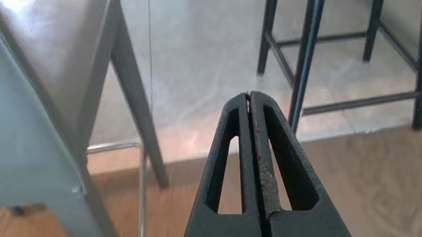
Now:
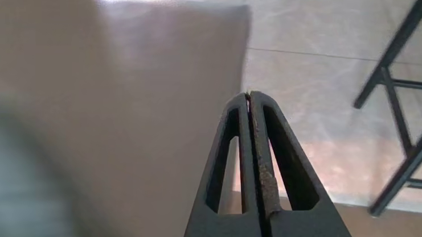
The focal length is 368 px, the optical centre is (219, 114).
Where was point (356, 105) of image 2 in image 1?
[260, 73]
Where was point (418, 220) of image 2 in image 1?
[324, 143]
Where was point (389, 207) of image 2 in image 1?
[300, 140]
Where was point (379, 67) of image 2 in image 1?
[263, 36]
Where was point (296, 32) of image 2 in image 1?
[200, 30]
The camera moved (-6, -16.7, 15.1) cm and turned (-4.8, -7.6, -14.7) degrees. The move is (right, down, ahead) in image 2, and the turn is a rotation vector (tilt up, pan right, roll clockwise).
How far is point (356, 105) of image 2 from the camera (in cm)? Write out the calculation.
Same point in image 1: (260, 73)
Lens distortion: small
Corrected for the turn = (260, 73) rotated by (4.8, 7.6, 14.7) degrees = (324, 59)
Parallax in y = 59 - 105 = -46 px
Pixels from centre = 59 - 114 = -55 px
Depth = (focal length × move down - pixels from centre × move ahead) / parallax = (368 × (-16.7) - (-55) × 15.1) / (-46) = (-6145.6 - (-830.5)) / (-46) = -5315.1 / (-46) = 115.5 cm
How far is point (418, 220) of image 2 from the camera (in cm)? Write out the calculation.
Same point in image 1: (324, 143)
Lens distortion: small
Corrected for the turn = (324, 143) rotated by (4.8, 7.6, 14.7) degrees = (370, 146)
Parallax in y = 146 - 220 = -74 px
Pixels from centre = 146 - 114 = 32 px
Depth = (focal length × move down - pixels from centre × move ahead) / parallax = (368 × (-16.7) - 32 × 15.1) / (-74) = (-6145.6 - 483.2) / (-74) = -6628.8 / (-74) = 89.6 cm
